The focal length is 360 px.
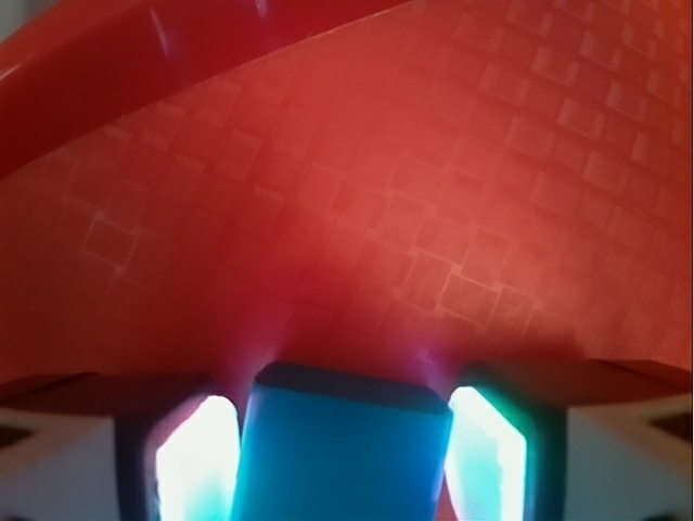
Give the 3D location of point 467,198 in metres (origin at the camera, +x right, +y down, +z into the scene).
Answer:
(0.031, -0.015, 0.080)

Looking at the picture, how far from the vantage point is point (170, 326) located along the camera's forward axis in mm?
80

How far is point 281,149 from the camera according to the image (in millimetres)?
80

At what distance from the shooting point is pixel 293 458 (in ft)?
0.214

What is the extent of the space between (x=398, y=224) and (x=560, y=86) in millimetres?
52

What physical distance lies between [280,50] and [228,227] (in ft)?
0.140

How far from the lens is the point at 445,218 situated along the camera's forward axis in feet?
0.262

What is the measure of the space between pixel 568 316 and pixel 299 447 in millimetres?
66

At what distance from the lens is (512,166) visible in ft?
0.263

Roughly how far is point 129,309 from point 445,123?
3.30 inches

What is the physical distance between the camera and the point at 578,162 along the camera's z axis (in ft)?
0.262

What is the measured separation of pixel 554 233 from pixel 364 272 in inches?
1.75

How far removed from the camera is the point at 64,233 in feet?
0.265

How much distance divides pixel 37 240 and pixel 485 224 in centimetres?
10.5

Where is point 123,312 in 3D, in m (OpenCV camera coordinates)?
(-0.047, 0.011, 0.080)

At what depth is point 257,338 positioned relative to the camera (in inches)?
3.14

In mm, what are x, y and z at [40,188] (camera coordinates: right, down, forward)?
(-69, -19, 81)

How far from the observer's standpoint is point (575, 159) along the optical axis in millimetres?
80
